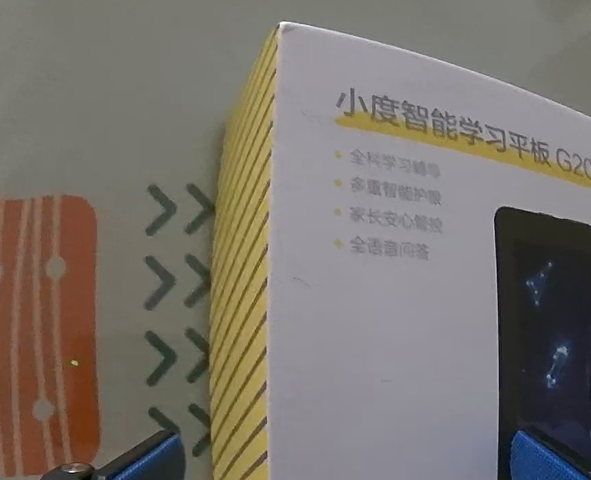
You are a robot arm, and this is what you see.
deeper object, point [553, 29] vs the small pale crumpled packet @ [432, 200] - not found
distance from camera to point [110, 224] - 20 cm
